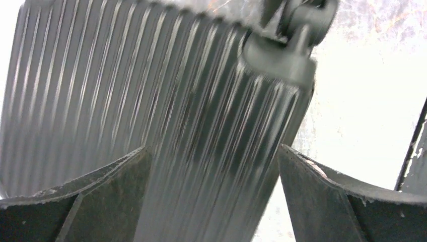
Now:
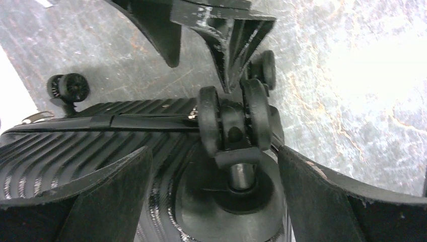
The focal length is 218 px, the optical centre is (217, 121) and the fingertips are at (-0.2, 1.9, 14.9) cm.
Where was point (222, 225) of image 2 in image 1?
[278, 58]
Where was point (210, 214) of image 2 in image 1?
[271, 49]
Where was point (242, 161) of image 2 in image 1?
[309, 21]
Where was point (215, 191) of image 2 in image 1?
[278, 42]
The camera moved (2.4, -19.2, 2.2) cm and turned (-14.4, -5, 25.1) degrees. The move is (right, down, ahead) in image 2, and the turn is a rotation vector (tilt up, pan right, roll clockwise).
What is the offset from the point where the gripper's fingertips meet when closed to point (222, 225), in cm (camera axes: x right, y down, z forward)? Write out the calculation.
Match in image 1: (278, 58)
Lens distortion: small
Corrected for the turn = (278, 58) rotated by (14.4, 5, -25.1) degrees = (257, -37)
Disparity in y = -37 - 225 = -262 px
Pixels from centre = -37 - 121 = -158 px
Depth = (focal length × move down - pixels from centre × move ahead) / disparity = (218 × (-19.2) - (-158) × 2.2) / (-262) = (-4185.6 - (-347.6)) / (-262) = -3838 / (-262) = 14.6 cm
Right of the camera = (x - centre x) × depth / focal length = (222 - 217) × 14.6 / 218 = 0.3 cm
Down from the camera = (y - centre y) × depth / focal length = (225 - 121) × 14.6 / 218 = 7.0 cm
From the fingertips = (right, down, depth) - fingertips = (0.3, 7.0, 14.6) - (-0.2, 1.9, 14.9) = (0.5, 5.1, -0.3) cm
If I closed now, would that point be between the fingertips? no
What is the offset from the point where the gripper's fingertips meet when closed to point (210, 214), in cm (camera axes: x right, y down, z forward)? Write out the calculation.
Match in image 1: (271, 49)
Lens distortion: small
Corrected for the turn = (271, 49) rotated by (14.4, 5, -25.1) degrees = (245, -44)
Disparity in y = -44 - 214 = -258 px
Pixels from centre = -44 - 121 = -165 px
Depth = (focal length × move down - pixels from centre × move ahead) / disparity = (218 × (-19.2) - (-165) × 2.2) / (-258) = (-4185.6 - (-363)) / (-258) = -3822.6 / (-258) = 14.8 cm
Right of the camera = (x - centre x) × depth / focal length = (210 - 217) × 14.8 / 218 = -0.5 cm
Down from the camera = (y - centre y) × depth / focal length = (214 - 121) × 14.8 / 218 = 6.3 cm
From the fingertips = (right, down, depth) - fingertips = (-0.5, 6.3, 14.8) - (-0.2, 1.9, 14.9) = (-0.3, 4.4, -0.1) cm
If I closed now, would that point be between the fingertips? no
